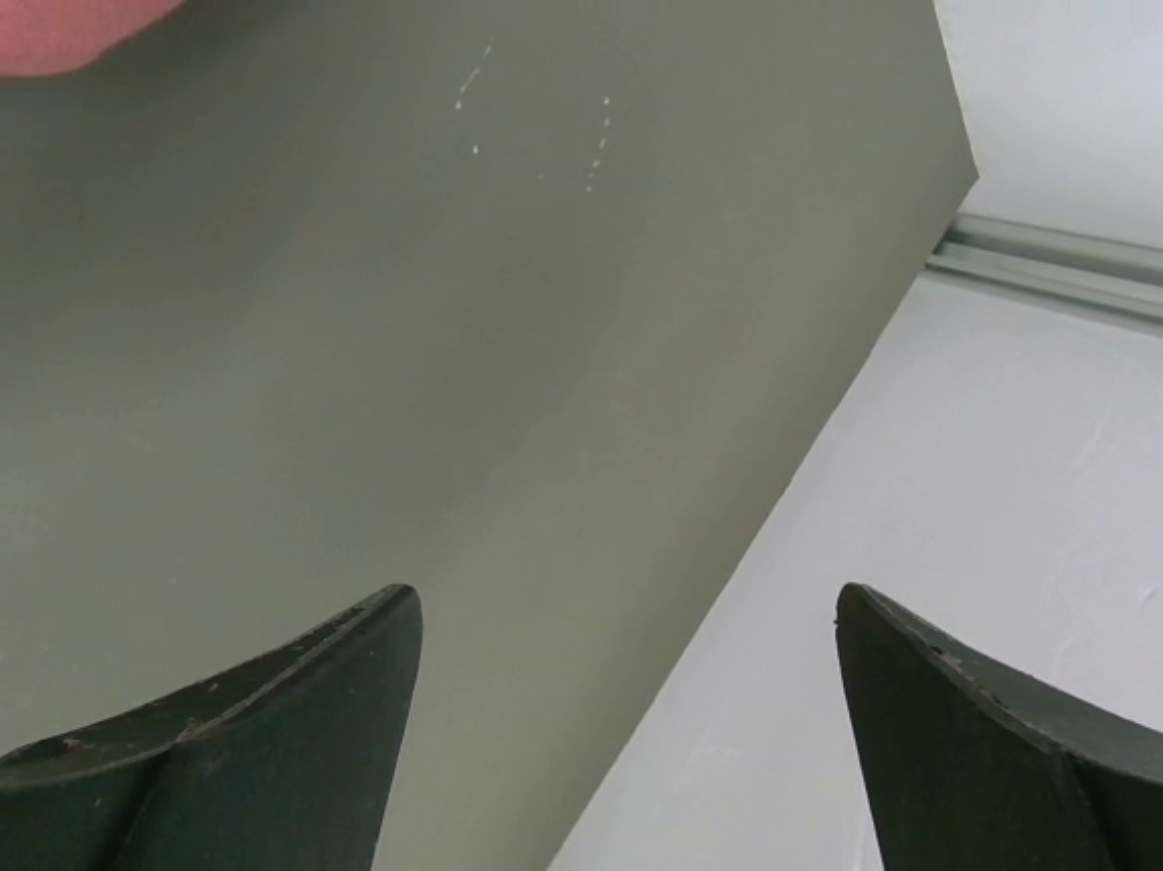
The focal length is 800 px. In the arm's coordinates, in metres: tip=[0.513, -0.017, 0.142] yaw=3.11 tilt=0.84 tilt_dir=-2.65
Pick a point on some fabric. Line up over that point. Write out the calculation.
Fabric: at (47, 35)
Spot straight below the gripper: (338, 419)
Error right in the image ≈ -0.046 m
Error up in the image ≈ 0.093 m
Image right, in the arm's axes = (cos(yaw), sin(yaw)) = (cos(3.11), sin(3.11)) = (-1.000, 0.032)
Image up, in the arm's axes = (-sin(yaw), cos(yaw)) = (-0.032, -1.000)
Move = error right × image right + error up × image up = -0.046 × (-1.000, 0.032) + 0.093 × (-0.032, -1.000) = (0.043, -0.094) m
Target = tip + move = (0.513, -0.017) + (0.043, -0.094) = (0.556, -0.111) m
Distance to move = √(0.043² + (-0.094)²) = 0.103 m
Lined up to begin with (within 0.02 m)? 0.103 ≥ 0.02, so no
